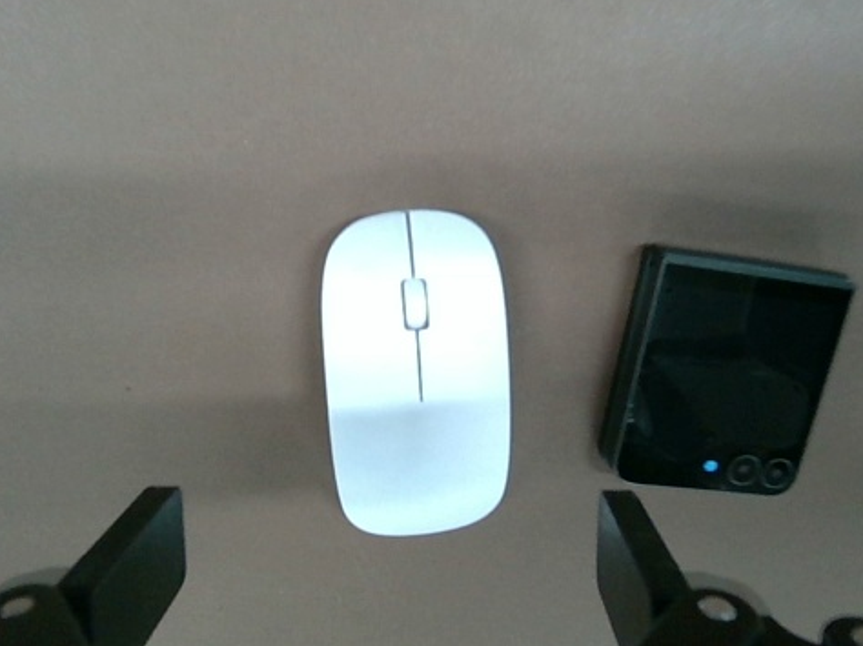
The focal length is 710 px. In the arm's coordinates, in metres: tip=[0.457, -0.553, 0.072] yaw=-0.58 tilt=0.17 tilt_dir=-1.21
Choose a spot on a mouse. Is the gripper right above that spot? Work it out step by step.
Mouse: at (416, 375)
Spot straight below the gripper: (378, 441)
Offset right in the picture ≈ 0.012 m
Offset up in the picture ≈ 0.021 m
Picture right, in the arm's axes = (cos(yaw), sin(yaw)) = (cos(-0.58), sin(-0.58)) = (0.836, -0.548)
Picture up, in the arm's axes = (-sin(yaw), cos(yaw)) = (0.548, 0.836)
Move = offset right × picture right + offset up × picture up = 0.012 × (0.836, -0.548) + 0.021 × (0.548, 0.836) = (0.022, 0.011) m
New position = tip + move = (0.457, -0.553) + (0.022, 0.011) = (0.479, -0.542) m
Distance to move = √(0.022² + 0.011²) = 0.025 m
Lined up (within 0.02 m)? 0.025 ≥ 0.02, so no
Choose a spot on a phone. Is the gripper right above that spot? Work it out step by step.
Phone: at (731, 372)
Spot straight below the gripper: (378, 441)
Offset right in the picture ≈ 0.118 m
Offset up in the picture ≈ 0.012 m
Picture right, in the arm's axes = (cos(yaw), sin(yaw)) = (cos(-0.58), sin(-0.58)) = (0.836, -0.548)
Picture up, in the arm's axes = (-sin(yaw), cos(yaw)) = (0.548, 0.836)
Move = offset right × picture right + offset up × picture up = 0.118 × (0.836, -0.548) + 0.012 × (0.548, 0.836) = (0.105, -0.055) m
New position = tip + move = (0.457, -0.553) + (0.105, -0.055) = (0.562, -0.608) m
Distance to move = √(0.105² + (-0.055)²) = 0.119 m
Lined up (within 0.02 m)? 0.119 ≥ 0.02, so no
